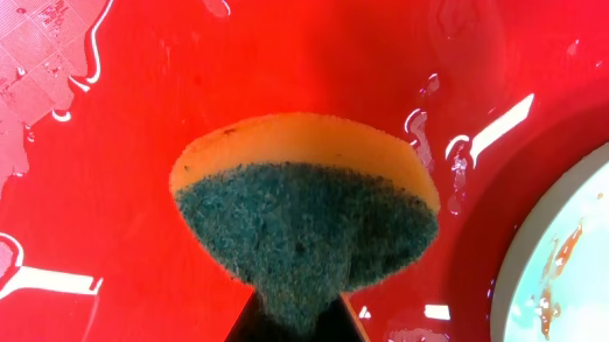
Query: Find the distance between pixel x=455, y=287 and the green-and-yellow sponge at x=303, y=211. Report lengths in cm.
Result: ~13.9 cm
Query: the camera and pixel x=593, y=91 more than 10 cm apart? Return a boolean.
Result: true
Query: What depth does the camera see the green-and-yellow sponge at x=303, y=211 at (cm)?
Result: ~7.3 cm
Query: Need the farther of pixel x=585, y=230 and pixel x=391, y=211 from the camera.
Result: pixel x=585, y=230
